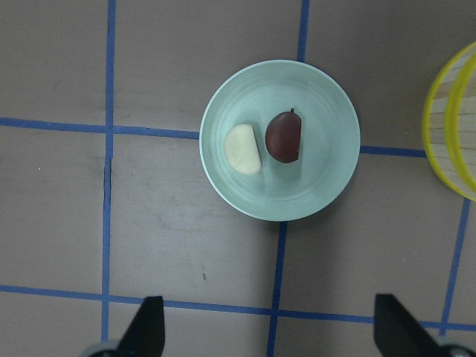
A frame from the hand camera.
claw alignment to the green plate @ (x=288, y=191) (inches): 2.0 right / 0.4 up
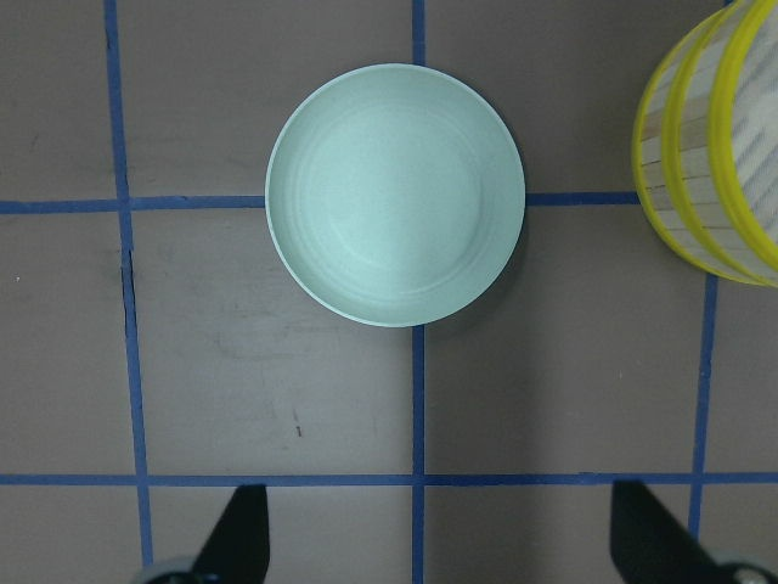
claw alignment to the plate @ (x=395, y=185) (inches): 0.4 left / 4.5 up
